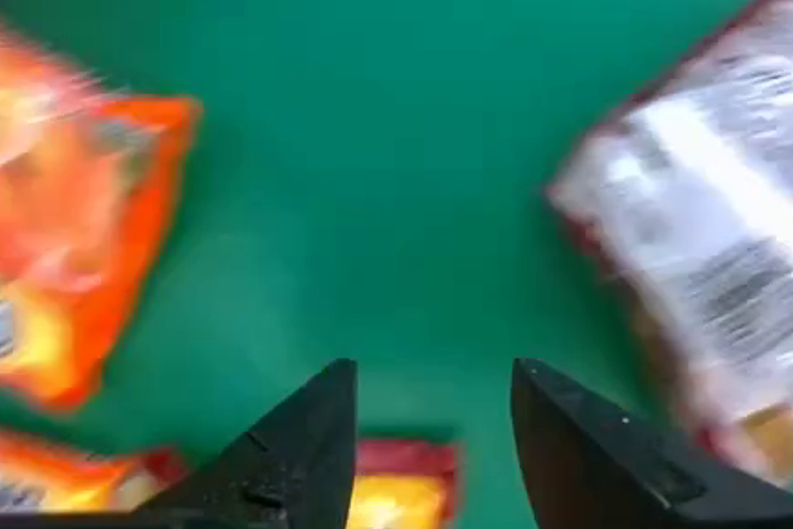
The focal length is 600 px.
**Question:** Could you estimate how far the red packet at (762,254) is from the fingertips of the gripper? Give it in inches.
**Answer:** About 3.4 inches

